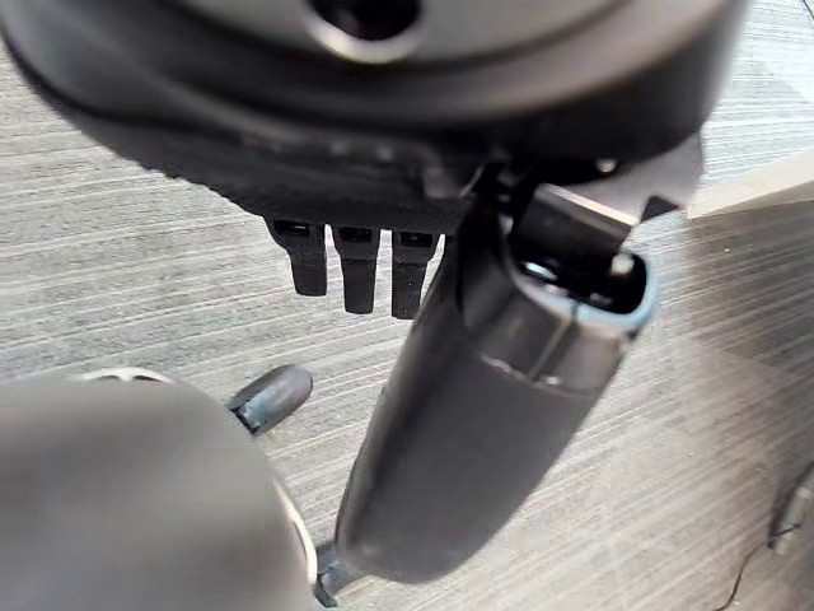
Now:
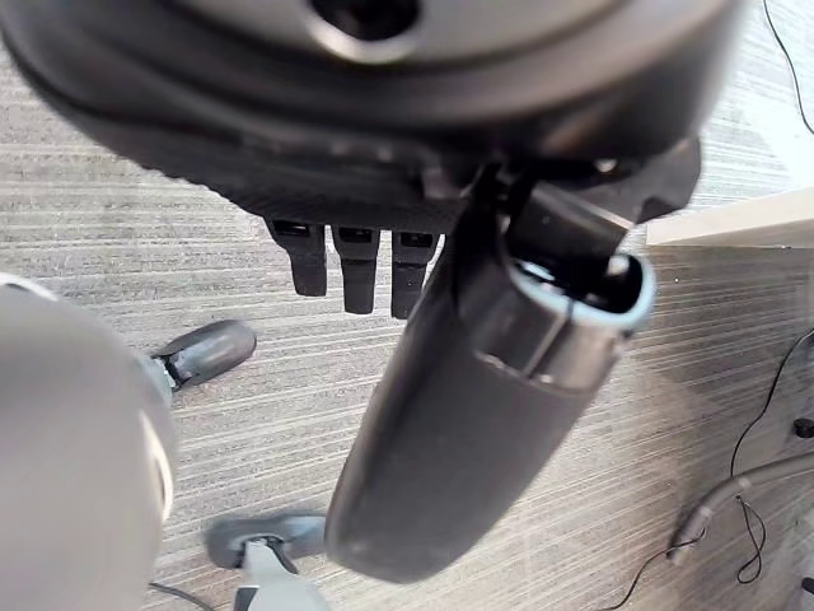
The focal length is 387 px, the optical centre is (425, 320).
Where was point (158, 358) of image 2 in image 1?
[229, 411]
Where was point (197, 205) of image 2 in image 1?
[241, 263]
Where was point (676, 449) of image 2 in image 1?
[759, 430]
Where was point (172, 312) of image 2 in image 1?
[233, 367]
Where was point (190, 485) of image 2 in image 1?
hidden
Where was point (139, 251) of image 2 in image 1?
[195, 315]
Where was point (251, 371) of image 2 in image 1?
[312, 411]
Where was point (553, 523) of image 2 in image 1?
[639, 527]
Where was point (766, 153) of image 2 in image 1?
[797, 102]
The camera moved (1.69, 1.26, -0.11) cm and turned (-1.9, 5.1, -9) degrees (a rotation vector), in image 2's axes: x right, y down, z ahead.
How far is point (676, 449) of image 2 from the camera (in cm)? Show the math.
Same point in image 1: (759, 430)
Lens distortion: small
Corrected for the turn = (759, 430) rotated by (1.9, -5.1, 9) degrees = (682, 454)
Disparity in x = 682 − 676 = 6 px, too small to triangulate
Depth ≈ 93.6 cm
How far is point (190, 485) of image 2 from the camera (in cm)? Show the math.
Same point in image 1: hidden, so can't triangulate
Depth ≈ 56.8 cm
